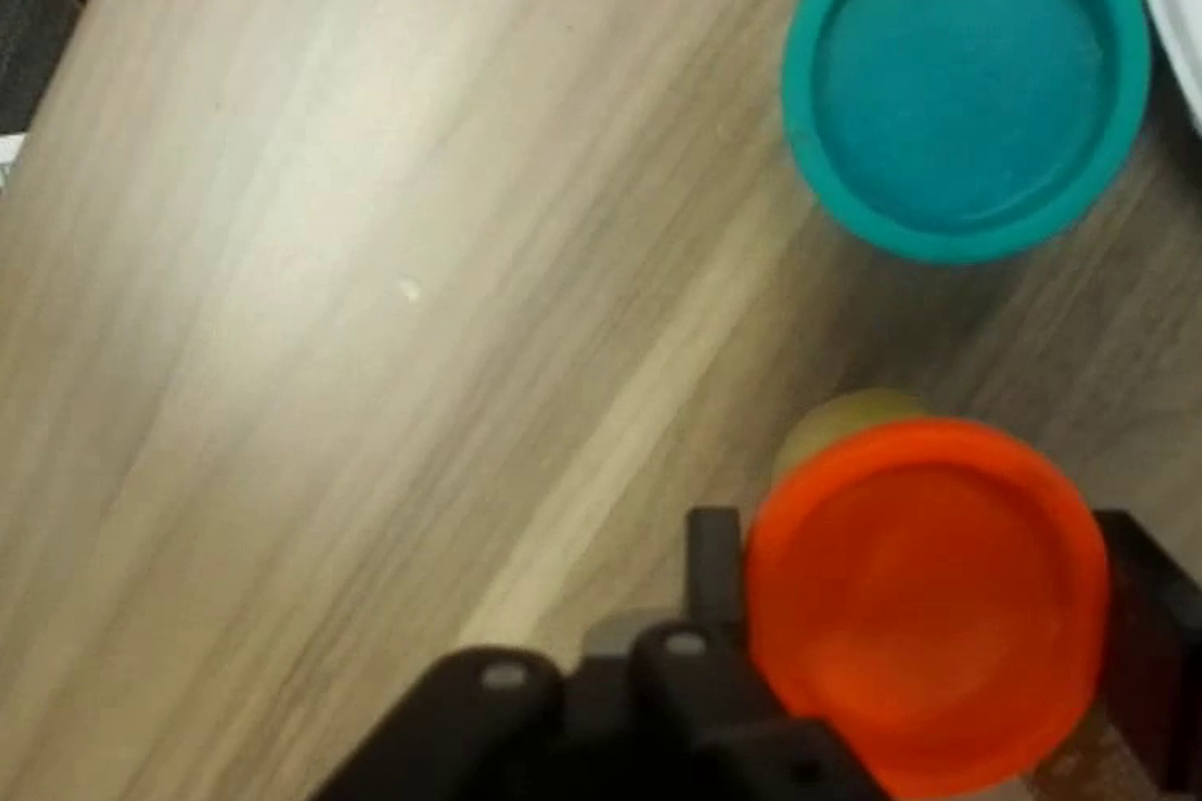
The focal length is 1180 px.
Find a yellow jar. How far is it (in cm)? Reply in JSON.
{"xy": [926, 620], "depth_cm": 15.6}
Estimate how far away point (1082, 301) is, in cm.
22.7
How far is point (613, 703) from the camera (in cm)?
12.2
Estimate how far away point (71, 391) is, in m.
0.232
